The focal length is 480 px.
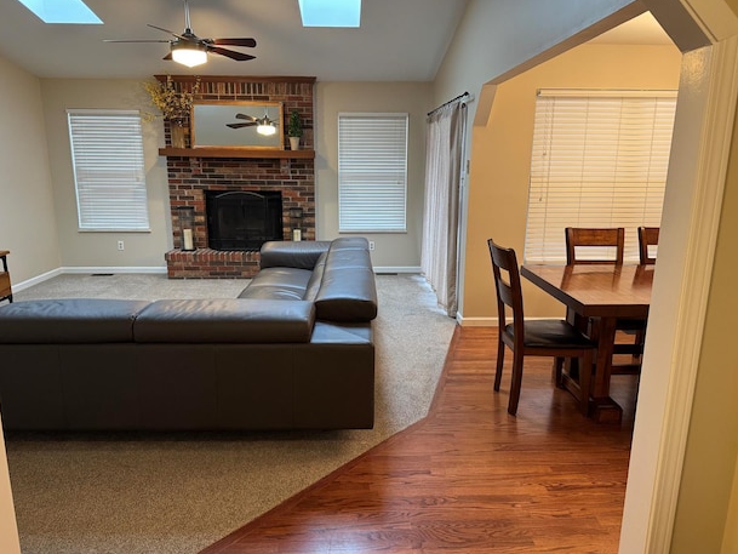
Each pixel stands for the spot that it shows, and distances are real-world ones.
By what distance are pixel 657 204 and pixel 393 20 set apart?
3.00 meters

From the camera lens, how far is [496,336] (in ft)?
13.7

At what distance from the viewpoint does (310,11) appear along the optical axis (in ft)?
15.5

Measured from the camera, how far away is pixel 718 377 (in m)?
1.14

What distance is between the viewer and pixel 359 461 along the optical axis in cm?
236

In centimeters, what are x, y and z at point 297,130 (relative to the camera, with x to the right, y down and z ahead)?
(-88, -180, 595)

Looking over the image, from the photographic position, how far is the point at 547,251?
445 centimetres

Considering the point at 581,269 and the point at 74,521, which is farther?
the point at 581,269

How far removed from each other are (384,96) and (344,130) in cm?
65

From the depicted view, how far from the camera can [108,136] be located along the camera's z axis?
6080mm

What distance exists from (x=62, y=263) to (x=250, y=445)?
5.30 metres

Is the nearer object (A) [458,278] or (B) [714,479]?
(B) [714,479]

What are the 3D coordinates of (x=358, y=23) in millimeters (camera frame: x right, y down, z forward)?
(-106, -2475, 4731)

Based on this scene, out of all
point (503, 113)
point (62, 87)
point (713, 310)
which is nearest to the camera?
point (713, 310)

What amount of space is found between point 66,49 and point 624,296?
5917 millimetres

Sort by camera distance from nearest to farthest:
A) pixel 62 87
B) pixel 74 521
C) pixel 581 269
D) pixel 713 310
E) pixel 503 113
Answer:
pixel 713 310 → pixel 74 521 → pixel 581 269 → pixel 503 113 → pixel 62 87

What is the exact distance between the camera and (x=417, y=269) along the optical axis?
6.57m

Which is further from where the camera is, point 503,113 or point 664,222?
point 503,113

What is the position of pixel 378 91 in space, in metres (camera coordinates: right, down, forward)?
(0.12, -2.33, 6.08)

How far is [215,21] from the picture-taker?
182 inches

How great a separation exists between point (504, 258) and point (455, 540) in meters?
1.42

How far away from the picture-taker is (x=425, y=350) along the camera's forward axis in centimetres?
381

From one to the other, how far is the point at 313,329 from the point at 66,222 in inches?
213
